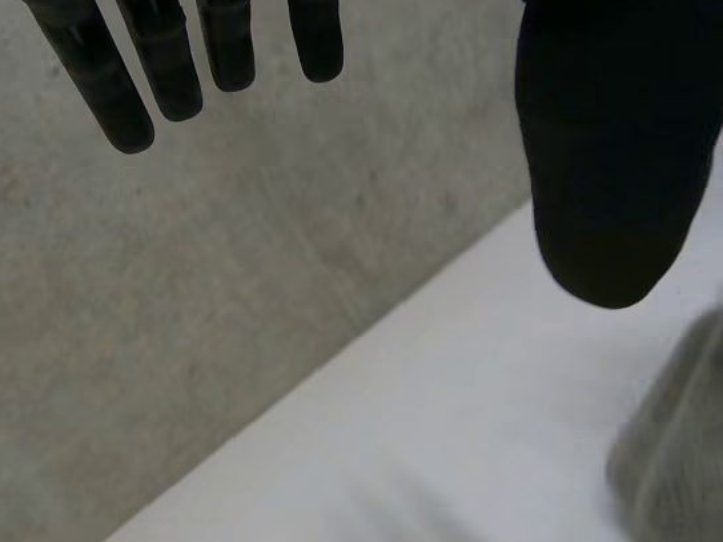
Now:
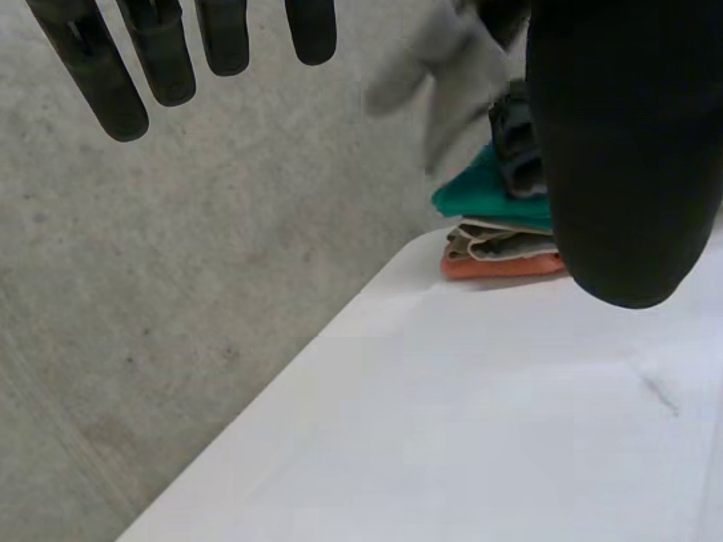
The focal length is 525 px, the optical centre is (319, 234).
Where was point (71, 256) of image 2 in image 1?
[309, 103]
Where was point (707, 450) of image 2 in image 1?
out of view
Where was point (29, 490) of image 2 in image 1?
[283, 294]
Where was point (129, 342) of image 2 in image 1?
[358, 183]
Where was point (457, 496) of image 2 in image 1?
[698, 301]
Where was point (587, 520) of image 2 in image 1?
out of view
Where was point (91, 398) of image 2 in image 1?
[327, 227]
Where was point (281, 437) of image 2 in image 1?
[499, 270]
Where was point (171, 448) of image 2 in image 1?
[393, 279]
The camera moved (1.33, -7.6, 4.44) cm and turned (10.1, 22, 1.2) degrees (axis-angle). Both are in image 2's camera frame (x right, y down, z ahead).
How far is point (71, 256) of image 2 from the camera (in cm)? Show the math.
Same point in image 1: (309, 103)
Lens distortion: small
Without the rotation = (309, 103) rotated by (-10.1, -22, -1.2) degrees = (96, 195)
Disparity in y = 195 − 256 = -61 px
Pixels from centre = 195 − 234 = -39 px
Depth = (focal length × move down − pixels from centre × move ahead) ÷ disparity = (525 × (-7.6) − (-39) × 4.44) ÷ (-61) = (-3990 − (-173.16)) ÷ (-61) = -3816.84 ÷ (-61) = 62.6 cm
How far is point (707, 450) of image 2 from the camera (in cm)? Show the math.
Same point in image 1: out of view, so can't triangulate
Estimated depth ≈ 30.7 cm
